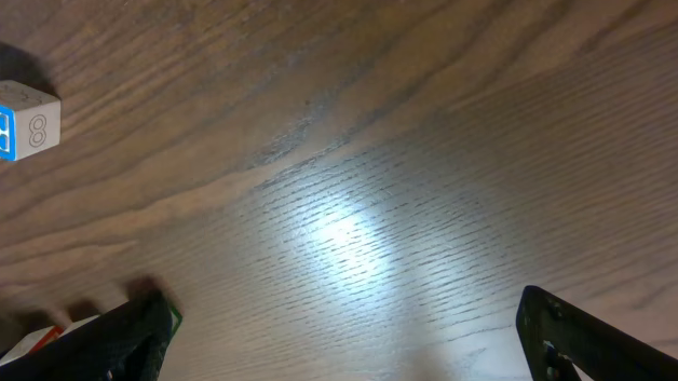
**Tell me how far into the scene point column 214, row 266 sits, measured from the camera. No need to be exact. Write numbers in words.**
Twenty-four centimetres.

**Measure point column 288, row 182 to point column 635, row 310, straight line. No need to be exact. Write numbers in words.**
Twenty-five centimetres.

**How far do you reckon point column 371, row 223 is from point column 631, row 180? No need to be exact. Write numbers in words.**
Fifteen centimetres.

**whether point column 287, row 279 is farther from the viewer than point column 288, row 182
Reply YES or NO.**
YES.

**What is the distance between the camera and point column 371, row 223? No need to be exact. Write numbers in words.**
Twenty-two centimetres.

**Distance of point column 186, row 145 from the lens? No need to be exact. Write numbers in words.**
Twenty-one centimetres.

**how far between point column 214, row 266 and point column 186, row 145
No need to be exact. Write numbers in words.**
Nine centimetres.

